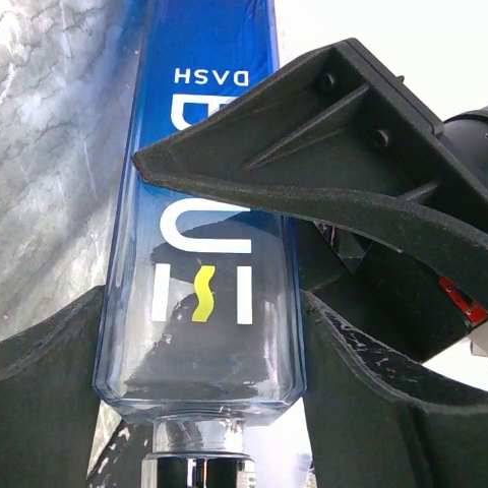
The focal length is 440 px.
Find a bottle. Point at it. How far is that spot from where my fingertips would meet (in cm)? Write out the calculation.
Where the fingertips would meet: at (206, 298), depth ≈ 14.9 cm
Bottle: at (199, 375), depth ≈ 11.5 cm
Forward = object depth - fingertip depth = 11.5 - 14.9 = -3.4 cm
Right of the fingertips ≈ 0.0 cm
Down from the fingertips ≈ 1.6 cm
Total distance = √(forward² + right² + down²) = √((-3.4)² + 0.0² + 1.6²) = 3.8 cm
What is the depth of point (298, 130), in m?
0.143
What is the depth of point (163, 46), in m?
0.186
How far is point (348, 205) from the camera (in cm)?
12.9
